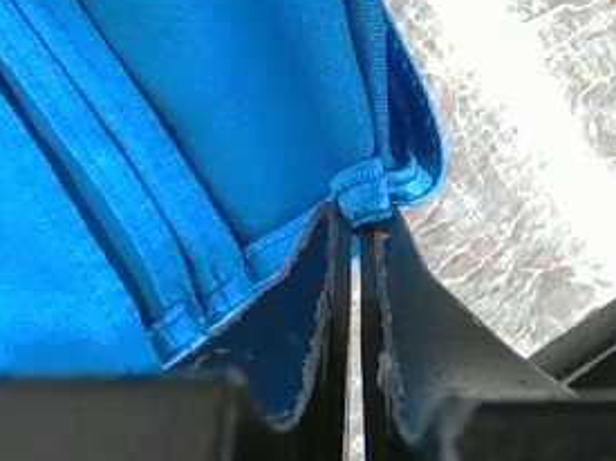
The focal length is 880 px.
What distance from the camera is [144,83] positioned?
0.185 meters

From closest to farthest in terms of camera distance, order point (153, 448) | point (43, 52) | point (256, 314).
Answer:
point (153, 448)
point (256, 314)
point (43, 52)

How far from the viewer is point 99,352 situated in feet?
0.657

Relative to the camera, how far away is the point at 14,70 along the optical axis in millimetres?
182

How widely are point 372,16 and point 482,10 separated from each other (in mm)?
36

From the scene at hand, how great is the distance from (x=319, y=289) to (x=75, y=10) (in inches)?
4.05

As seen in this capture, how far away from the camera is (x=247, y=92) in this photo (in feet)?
0.606

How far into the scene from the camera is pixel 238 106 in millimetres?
186

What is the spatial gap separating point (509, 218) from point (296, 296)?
0.111m

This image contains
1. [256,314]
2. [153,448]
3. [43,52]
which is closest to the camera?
[153,448]

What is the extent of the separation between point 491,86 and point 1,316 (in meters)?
0.119

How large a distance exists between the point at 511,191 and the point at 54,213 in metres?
0.102

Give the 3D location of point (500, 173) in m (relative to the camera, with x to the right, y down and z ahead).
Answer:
(0.045, -0.013, 0.201)

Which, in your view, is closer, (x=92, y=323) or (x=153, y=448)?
(x=153, y=448)

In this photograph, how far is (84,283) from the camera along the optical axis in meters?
0.195

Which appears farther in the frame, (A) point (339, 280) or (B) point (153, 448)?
(A) point (339, 280)

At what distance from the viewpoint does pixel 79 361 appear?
0.201 m

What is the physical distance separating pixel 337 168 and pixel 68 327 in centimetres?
6.9

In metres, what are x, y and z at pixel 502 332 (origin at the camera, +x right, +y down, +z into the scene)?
(0.047, 0.024, 0.213)

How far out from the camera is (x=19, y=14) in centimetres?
18.0

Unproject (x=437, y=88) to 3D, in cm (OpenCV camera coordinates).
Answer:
(2.9, -3.2, 19.4)

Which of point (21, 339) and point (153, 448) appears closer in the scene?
point (153, 448)

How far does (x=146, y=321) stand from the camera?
0.198 metres
